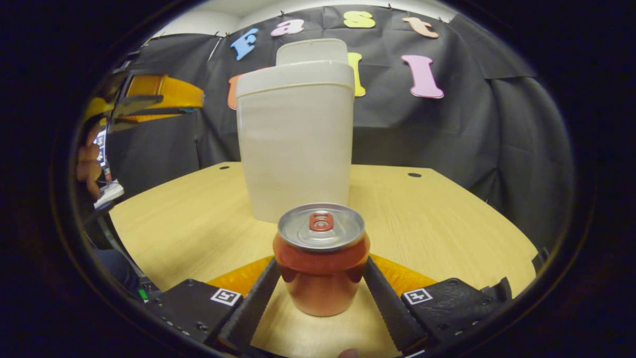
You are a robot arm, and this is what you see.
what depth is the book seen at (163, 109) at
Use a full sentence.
I can't see the book here.
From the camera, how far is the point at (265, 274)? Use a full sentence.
In this image, the depth of the point at (265, 274) is roughly 9.9 centimetres.
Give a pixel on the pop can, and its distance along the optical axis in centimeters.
(321, 257), 8.9 centimetres
